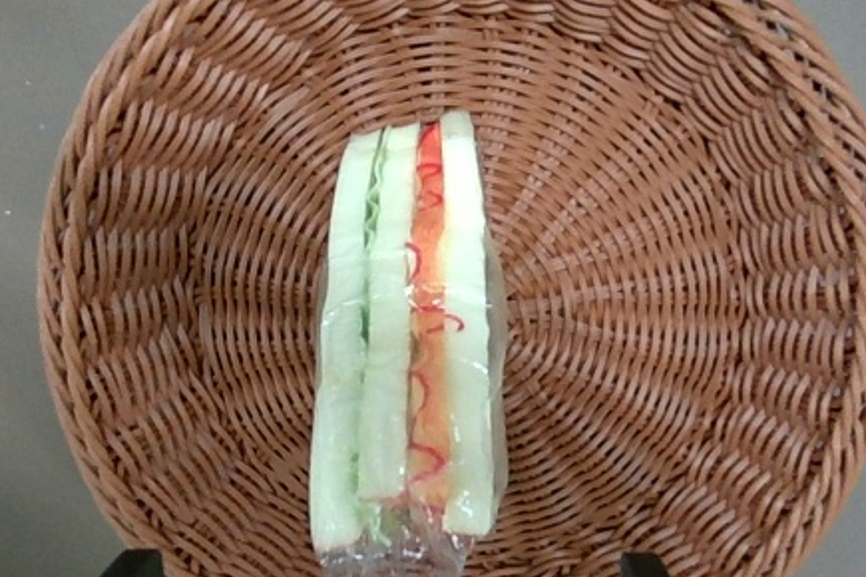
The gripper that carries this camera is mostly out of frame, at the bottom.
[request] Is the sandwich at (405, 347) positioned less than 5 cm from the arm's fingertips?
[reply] no
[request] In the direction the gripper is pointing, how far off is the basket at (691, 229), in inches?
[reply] 5 in
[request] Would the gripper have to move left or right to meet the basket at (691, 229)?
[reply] right
